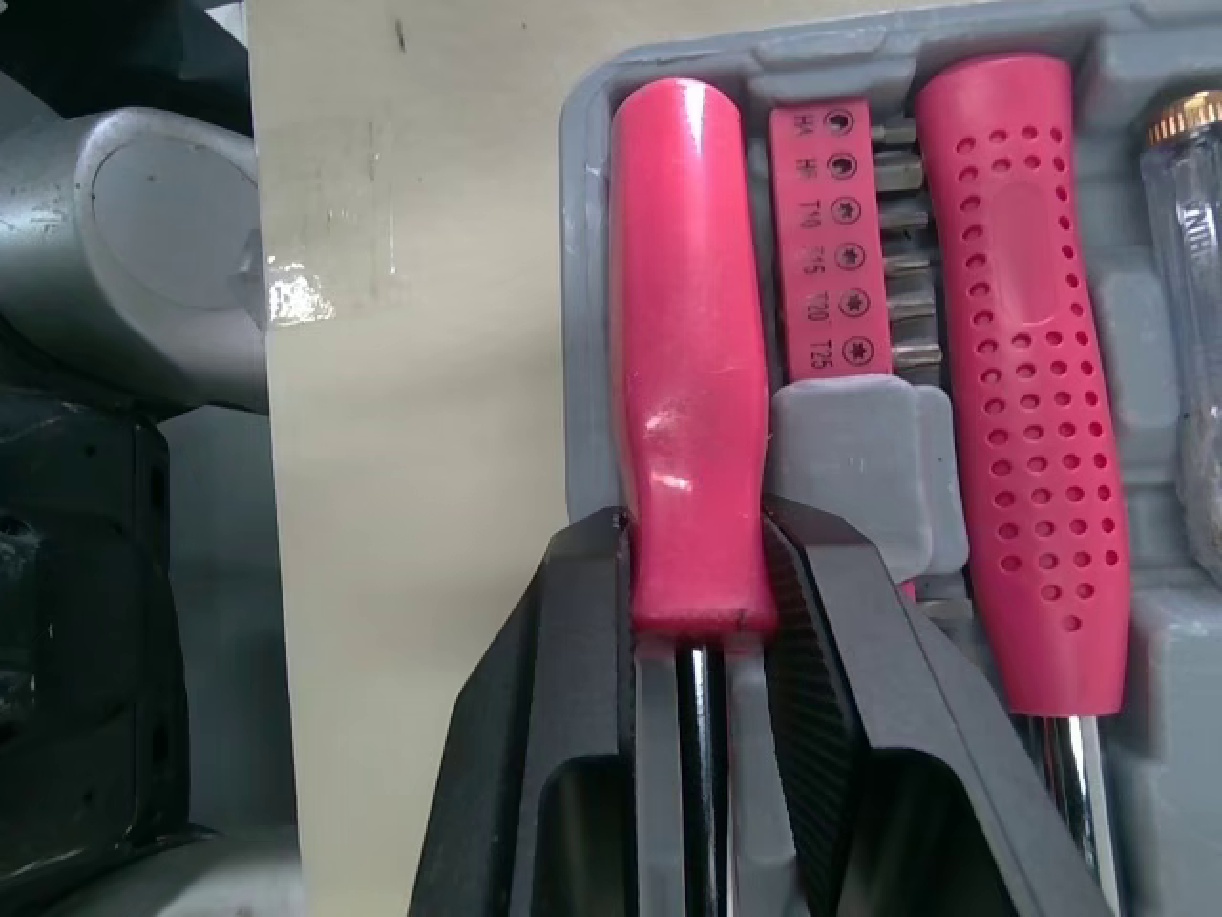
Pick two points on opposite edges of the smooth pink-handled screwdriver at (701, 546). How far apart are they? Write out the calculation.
Physical size ≈ 10.0 cm
Edges: (666, 81), (725, 849)
Size in the image = √((725 − 666)² + (849 − 81)²) = 770 px
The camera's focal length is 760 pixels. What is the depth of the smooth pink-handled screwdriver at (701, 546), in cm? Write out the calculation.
Depth = focal length × physical size ÷ size in the image = 760 × 10.0 ÷ 770 = 9.9 cm
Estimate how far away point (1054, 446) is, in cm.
10.9
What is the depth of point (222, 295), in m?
0.238
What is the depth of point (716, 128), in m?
0.106
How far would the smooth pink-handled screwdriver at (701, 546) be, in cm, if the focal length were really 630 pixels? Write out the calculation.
Depth = focal length × physical size ÷ size in the image = 630 × 10.0 ÷ 770 = 8.2 cm
